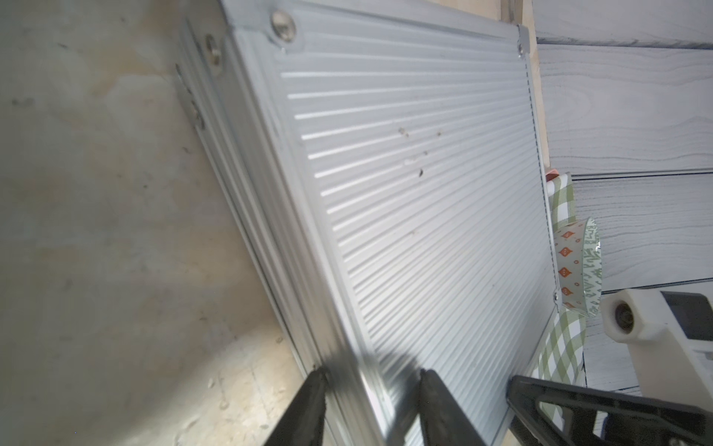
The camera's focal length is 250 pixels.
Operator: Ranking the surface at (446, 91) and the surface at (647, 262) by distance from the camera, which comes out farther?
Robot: The surface at (647, 262).
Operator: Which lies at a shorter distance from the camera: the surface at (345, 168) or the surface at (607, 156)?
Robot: The surface at (345, 168).
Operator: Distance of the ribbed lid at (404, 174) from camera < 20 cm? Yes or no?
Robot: Yes.
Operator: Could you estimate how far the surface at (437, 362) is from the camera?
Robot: ~9.7 cm.
